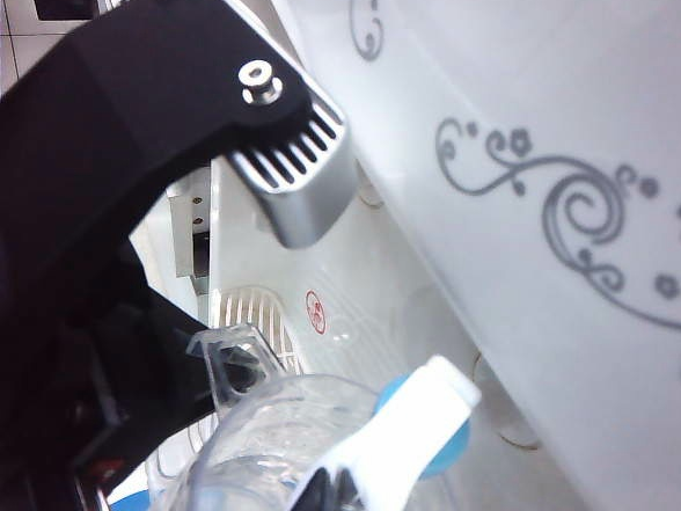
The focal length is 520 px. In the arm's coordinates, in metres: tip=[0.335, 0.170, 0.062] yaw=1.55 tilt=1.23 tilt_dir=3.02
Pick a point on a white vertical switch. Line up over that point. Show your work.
White vertical switch: at (400, 437)
Where the gripper would land: (328, 473)
Gap right in the picture ≈ 0.014 m
Gap up in the picture ≈ 0.007 m
Picture right, in the arm's axes = (cos(yaw), sin(yaw)) = (cos(1.55), sin(1.55)) = (0.021, 1.000)
Picture up, in the arm's axes = (-sin(yaw), cos(yaw)) = (-1.000, 0.021)
Move = gap right × picture right + gap up × picture up = 0.014 × (0.021, 1.000) + 0.007 × (-1.000, 0.021) = (-0.007, 0.014) m
New position = tip + move = (0.335, 0.170) + (-0.007, 0.014) = (0.328, 0.184) m
Distance to move = √((-0.007)² + 0.014²) = 0.016 m
Lined up already (within 0.02 m)? 0.016 < 0.02, so yes
